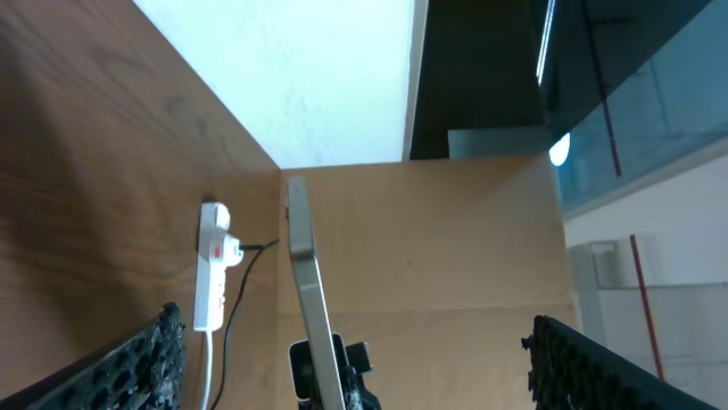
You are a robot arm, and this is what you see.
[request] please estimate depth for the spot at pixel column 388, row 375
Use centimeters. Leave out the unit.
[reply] 90.3
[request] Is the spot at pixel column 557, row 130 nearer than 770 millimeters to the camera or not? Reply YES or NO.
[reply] NO
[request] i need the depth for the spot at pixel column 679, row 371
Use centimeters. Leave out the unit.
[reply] 245.8
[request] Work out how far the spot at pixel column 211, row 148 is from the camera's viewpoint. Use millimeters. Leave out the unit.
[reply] 671
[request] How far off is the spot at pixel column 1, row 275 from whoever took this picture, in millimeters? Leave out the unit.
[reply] 295
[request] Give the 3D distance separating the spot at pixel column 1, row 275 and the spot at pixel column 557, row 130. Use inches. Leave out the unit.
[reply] 43.7
